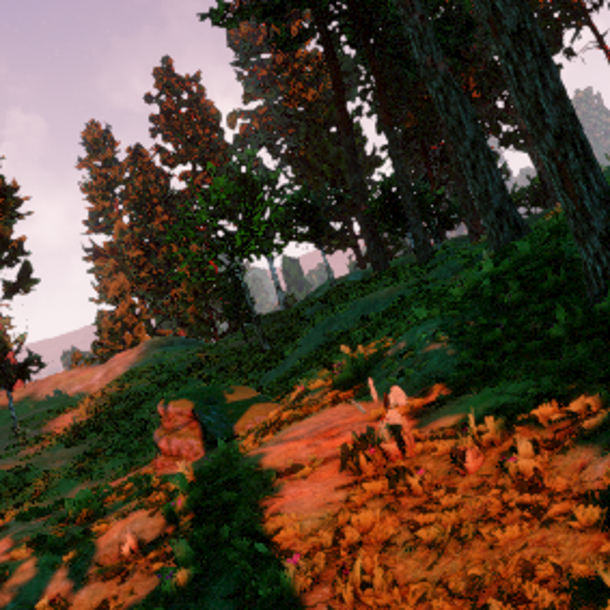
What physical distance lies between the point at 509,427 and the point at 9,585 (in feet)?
21.0

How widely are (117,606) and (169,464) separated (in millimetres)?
7365

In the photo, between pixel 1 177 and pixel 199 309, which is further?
pixel 199 309

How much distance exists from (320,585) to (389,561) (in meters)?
0.61

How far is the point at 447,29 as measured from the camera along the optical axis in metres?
28.7

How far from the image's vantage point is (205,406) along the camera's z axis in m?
16.0

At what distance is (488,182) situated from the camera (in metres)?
19.5

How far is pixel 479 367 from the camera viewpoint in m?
9.35

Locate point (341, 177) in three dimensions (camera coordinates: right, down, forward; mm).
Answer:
(3427, -12271, 64052)

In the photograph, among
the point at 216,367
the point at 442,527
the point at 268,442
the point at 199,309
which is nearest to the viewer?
the point at 442,527

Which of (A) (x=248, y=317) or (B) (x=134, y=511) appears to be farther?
(A) (x=248, y=317)

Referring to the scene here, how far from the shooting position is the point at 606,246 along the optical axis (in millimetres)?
8616

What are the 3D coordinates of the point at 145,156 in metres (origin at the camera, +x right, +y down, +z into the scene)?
(-15.08, -14.29, 63.60)

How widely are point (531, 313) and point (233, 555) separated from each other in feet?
18.3

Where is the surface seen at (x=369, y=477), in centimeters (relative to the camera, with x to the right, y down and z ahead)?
(68, 177, 759)

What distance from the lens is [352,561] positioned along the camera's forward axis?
6140 millimetres

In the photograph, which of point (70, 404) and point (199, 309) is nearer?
point (70, 404)

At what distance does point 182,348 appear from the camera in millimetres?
40553

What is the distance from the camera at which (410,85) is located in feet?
172

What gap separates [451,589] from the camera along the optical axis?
18.0 ft

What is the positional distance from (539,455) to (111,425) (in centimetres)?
2232

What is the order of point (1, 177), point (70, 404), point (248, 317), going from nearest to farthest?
point (248, 317) < point (70, 404) < point (1, 177)

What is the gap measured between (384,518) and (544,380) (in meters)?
2.47
